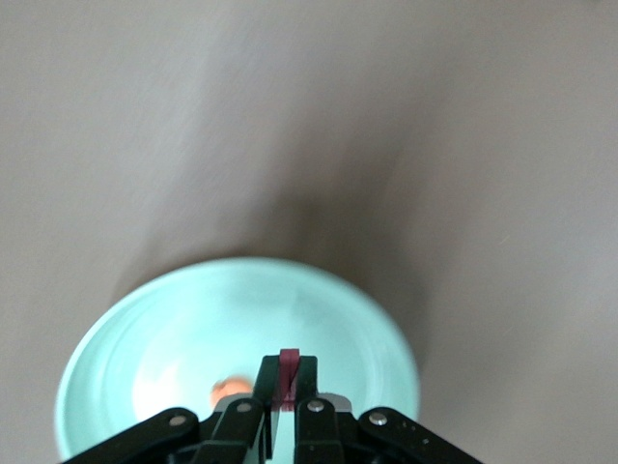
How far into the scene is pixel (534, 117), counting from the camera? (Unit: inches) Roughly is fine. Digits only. 8
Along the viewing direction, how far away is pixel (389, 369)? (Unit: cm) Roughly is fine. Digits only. 22
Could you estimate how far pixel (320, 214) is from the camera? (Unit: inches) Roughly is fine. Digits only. 8
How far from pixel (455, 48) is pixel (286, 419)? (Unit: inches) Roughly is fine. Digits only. 9
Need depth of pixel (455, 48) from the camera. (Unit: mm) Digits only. 195
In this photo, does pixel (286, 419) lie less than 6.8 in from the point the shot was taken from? No
